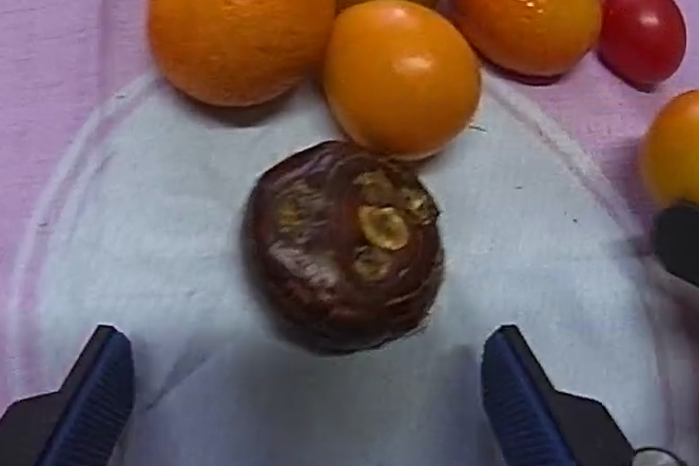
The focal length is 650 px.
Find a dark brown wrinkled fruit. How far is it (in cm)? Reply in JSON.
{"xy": [344, 243], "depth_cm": 11.8}
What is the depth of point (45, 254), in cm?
13.0
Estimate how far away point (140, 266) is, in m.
0.132
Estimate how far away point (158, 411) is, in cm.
11.8
